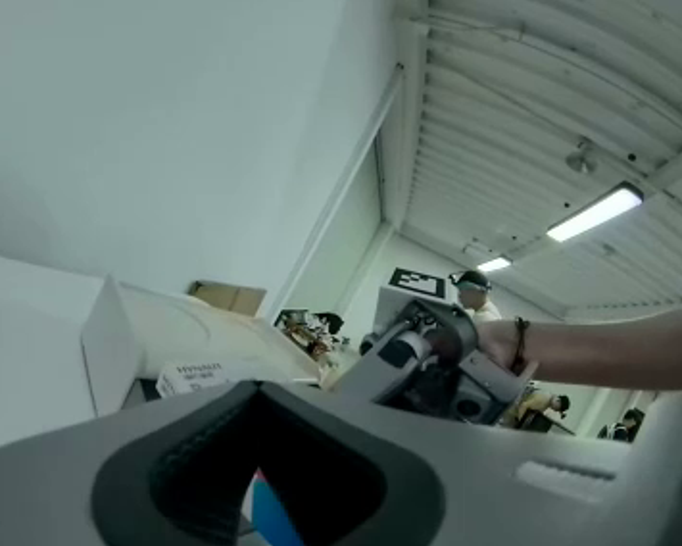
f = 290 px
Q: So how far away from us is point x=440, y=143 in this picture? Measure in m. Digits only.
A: 2.82
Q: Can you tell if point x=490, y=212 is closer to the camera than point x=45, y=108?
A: No
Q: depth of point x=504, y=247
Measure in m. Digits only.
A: 4.43
